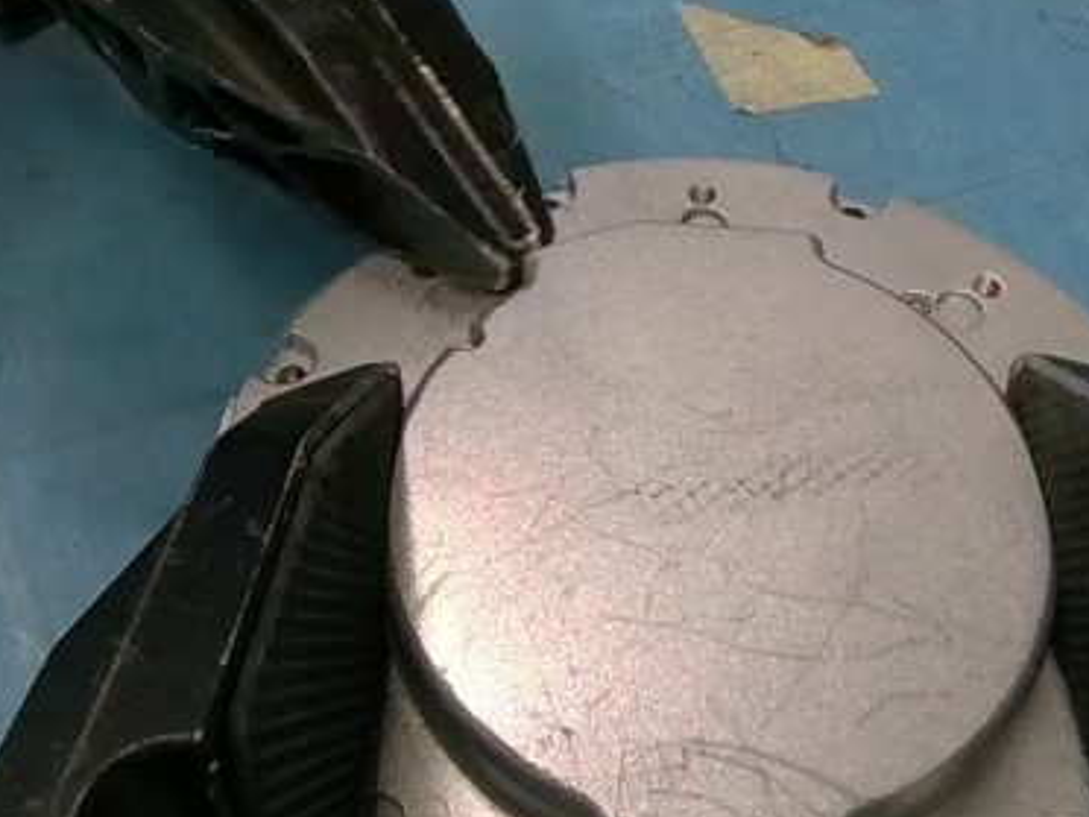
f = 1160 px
If arms enter from the left and right edges of the photo and the nearer arm always does the grasp, should the left arm take the thin round lid?
No.
Splitting the photo down the middle, which half would be wrong to throw away if the thin round lid is needed, left or right?
Right.
